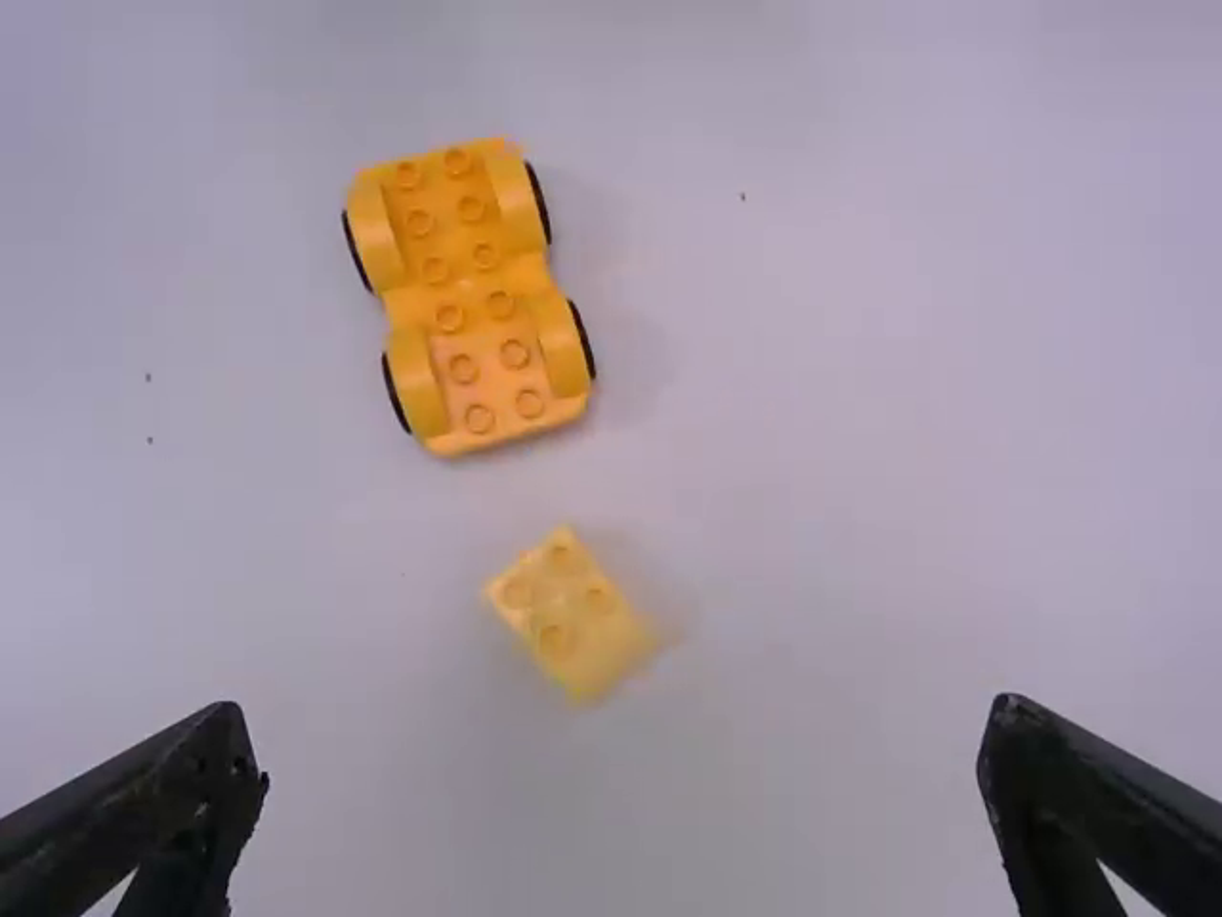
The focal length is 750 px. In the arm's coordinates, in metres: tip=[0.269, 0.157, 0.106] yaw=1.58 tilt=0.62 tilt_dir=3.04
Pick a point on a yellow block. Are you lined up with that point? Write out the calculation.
Yellow block: at (573, 614)
Spot straight below the gripper: (588, 659)
Offset right in the image ≈ -0.004 m
Offset up in the image ≈ 0.012 m
Image right, in the arm's axes = (cos(yaw), sin(yaw)) = (cos(1.58), sin(1.58)) = (-0.009, 1.000)
Image up, in the arm's axes = (-sin(yaw), cos(yaw)) = (-1.000, -0.009)
Move = offset right × image right + offset up × image up = -0.004 × (-0.009, 1.000) + 0.012 × (-1.000, -0.009) = (-0.012, -0.004) m
Goal = tip + move = (0.269, 0.157) + (-0.012, -0.004) = (0.257, 0.153) m
Distance to move = √((-0.012)² + (-0.004)²) = 0.013 m
Lined up (within 0.02 m)? 0.013 < 0.02, so yes
